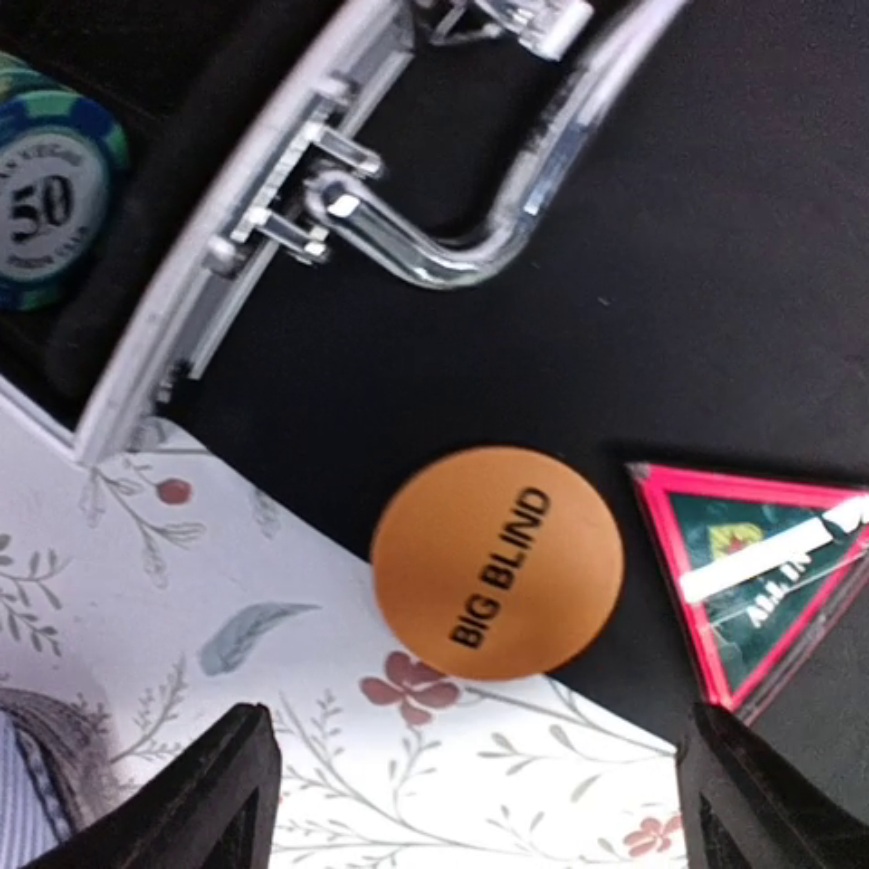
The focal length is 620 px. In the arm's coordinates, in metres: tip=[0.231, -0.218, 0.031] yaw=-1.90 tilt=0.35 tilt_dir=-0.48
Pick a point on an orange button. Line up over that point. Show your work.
Orange button: at (495, 560)
Going straight down, the gripper lands at: (471, 671)
Offset right in the picture ≈ 0.005 m
Offset up in the picture ≈ 0.024 m
Picture right, in the arm's axes = (cos(yaw), sin(yaw)) = (cos(-1.90), sin(-1.90)) = (-0.323, -0.946)
Picture up, in the arm's axes = (-sin(yaw), cos(yaw)) = (0.946, -0.323)
Move = offset right × picture right + offset up × picture up = 0.005 × (-0.323, -0.946) + 0.024 × (0.946, -0.323) = (0.021, -0.012) m
Goal = tip + move = (0.231, -0.218) + (0.021, -0.012) = (0.252, -0.230) m
Length of the move = √(0.021² + (-0.012)²) = 0.024 m
Lined up before moving (within 0.02 m)? 0.024 ≥ 0.02, so no
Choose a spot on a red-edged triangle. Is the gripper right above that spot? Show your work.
Red-edged triangle: at (768, 560)
Going straight down, the gripper lands at: (471, 671)
Offset right in the picture ≈ 0.062 m
Offset up in the picture ≈ 0.021 m
Picture right, in the arm's axes = (cos(yaw), sin(yaw)) = (cos(-1.90), sin(-1.90)) = (-0.323, -0.946)
Picture up, in the arm's axes = (-sin(yaw), cos(yaw)) = (0.946, -0.323)
Move = offset right × picture right + offset up × picture up = 0.062 × (-0.323, -0.946) + 0.021 × (0.946, -0.323) = (0.000, -0.065) m
Goal = tip + move = (0.231, -0.218) + (0.000, -0.065) = (0.231, -0.283) m
Length of the move = √(0.000² + (-0.065)²) = 0.065 m
Lined up (within 0.02 m)? 0.065 ≥ 0.02, so no
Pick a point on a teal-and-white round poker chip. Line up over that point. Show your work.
Teal-and-white round poker chip: at (24, 185)
Going straight down, the gripper lands at: (471, 671)
Offset right in the picture ≈ -0.076 m
Offset up in the picture ≈ 0.092 m
Picture right, in the arm's axes = (cos(yaw), sin(yaw)) = (cos(-1.90), sin(-1.90)) = (-0.323, -0.946)
Picture up, in the arm's axes = (-sin(yaw), cos(yaw)) = (0.946, -0.323)
Move = offset right × picture right + offset up × picture up = -0.076 × (-0.323, -0.946) + 0.092 × (0.946, -0.323) = (0.112, 0.042) m
Goal = tip + move = (0.231, -0.218) + (0.112, 0.042) = (0.343, -0.176) m
Length of the move = √(0.112² + 0.042²) = 0.120 m
Lined up before moving (within 0.02 m)? 0.120 ≥ 0.02, so no
